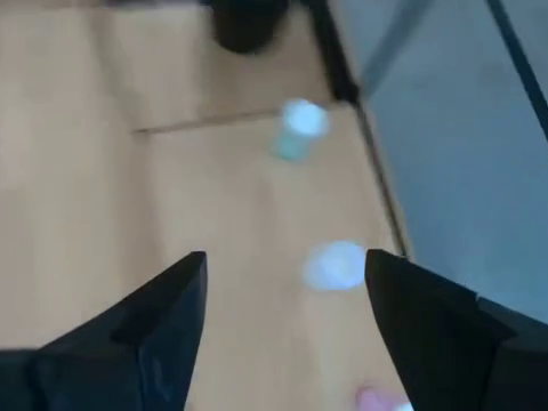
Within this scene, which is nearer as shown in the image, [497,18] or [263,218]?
[263,218]

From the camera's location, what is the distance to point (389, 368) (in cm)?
29.3

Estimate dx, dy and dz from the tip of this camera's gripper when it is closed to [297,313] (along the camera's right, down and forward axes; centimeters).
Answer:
(1.4, 6.7, 18.3)

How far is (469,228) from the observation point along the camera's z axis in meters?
1.297

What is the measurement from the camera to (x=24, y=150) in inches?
13.11

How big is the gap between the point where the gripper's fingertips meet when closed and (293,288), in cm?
19.4

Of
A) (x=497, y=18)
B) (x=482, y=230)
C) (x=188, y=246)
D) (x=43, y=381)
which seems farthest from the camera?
(x=497, y=18)

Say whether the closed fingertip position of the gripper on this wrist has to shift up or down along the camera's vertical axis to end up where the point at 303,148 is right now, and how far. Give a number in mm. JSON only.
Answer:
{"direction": "up", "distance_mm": 64}

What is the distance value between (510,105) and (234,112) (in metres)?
1.466

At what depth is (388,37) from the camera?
1.410 metres

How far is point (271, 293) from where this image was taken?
0.963 ft

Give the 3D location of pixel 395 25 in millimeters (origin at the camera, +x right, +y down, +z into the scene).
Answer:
(463, -687, 1432)

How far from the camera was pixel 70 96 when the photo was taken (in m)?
0.352

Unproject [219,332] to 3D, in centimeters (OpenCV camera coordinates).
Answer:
(-4.2, 9.7, 28.1)

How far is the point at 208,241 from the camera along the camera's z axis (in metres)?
0.296

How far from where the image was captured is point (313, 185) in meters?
0.320

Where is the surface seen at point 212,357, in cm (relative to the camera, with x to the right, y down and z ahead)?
(-4.6, 11.4, 27.6)

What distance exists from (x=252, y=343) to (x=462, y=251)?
118.3 centimetres

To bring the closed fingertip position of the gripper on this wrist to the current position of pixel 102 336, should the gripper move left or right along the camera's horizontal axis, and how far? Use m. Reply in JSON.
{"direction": "left", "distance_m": 0.032}

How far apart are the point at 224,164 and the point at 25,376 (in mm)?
285

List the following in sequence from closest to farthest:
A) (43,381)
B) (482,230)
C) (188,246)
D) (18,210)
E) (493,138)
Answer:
(43,381) < (188,246) < (18,210) < (482,230) < (493,138)

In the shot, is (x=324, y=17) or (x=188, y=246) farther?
(x=324, y=17)

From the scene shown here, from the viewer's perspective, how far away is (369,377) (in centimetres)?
29.0

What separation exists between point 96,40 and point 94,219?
0.189 meters

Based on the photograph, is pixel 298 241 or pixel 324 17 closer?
pixel 298 241

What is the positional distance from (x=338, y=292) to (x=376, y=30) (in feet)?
4.444

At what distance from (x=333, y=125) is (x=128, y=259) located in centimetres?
22.1
